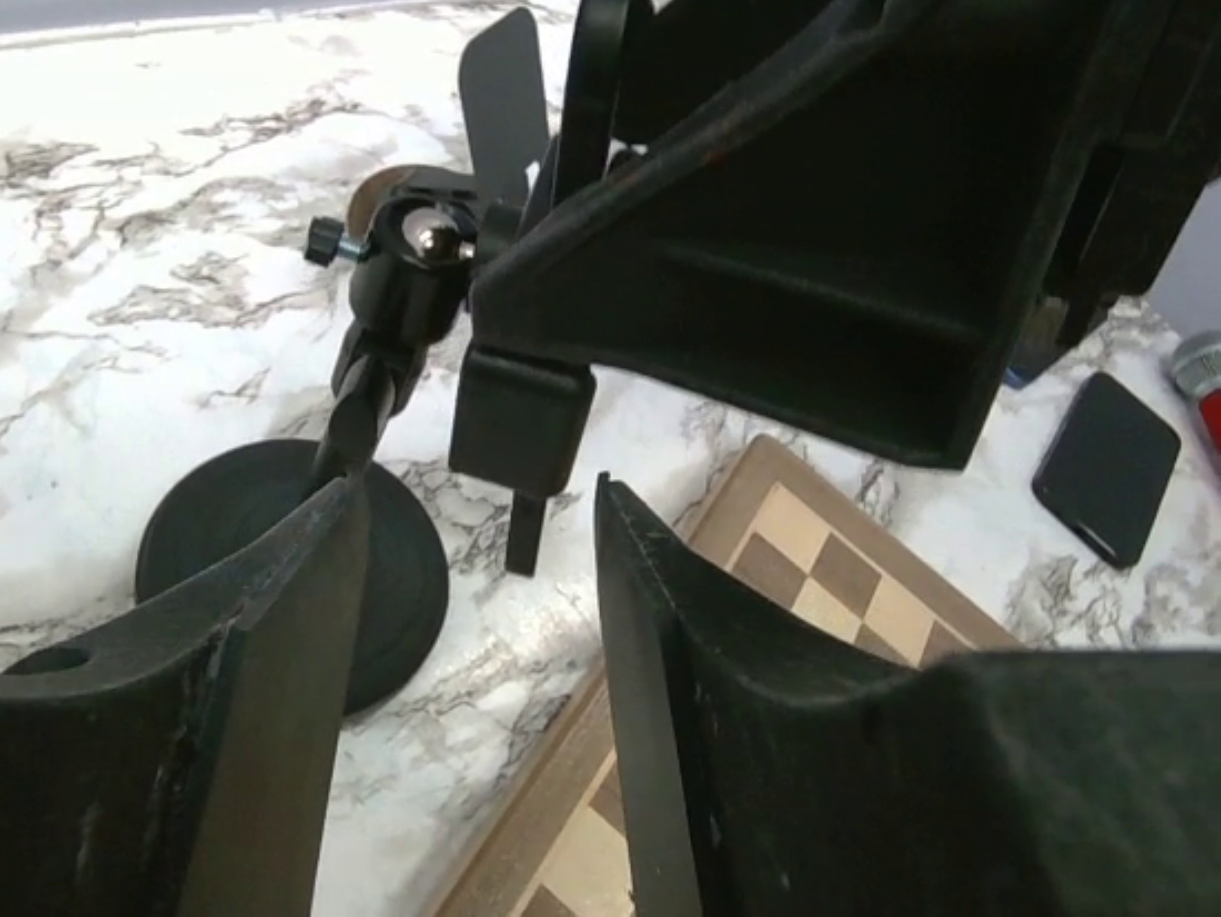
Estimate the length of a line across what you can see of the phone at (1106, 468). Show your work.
True size ≈ 7.7 cm
Endpoints: (1054, 442), (1162, 496)
Apparent size = √((1162 - 1054)² + (496 - 442)²) = 121 px
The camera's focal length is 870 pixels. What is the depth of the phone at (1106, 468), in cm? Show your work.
Distance from the camera = focal length · true size / apparent size = 870 · 7.7 / 121 = 55.4 cm
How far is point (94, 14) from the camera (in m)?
0.45
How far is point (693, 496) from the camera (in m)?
0.42
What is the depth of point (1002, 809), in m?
0.03
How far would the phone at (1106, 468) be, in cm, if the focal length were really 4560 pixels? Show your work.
Distance from the camera = focal length · true size / apparent size = 4560 · 7.7 / 121 = 290.2 cm
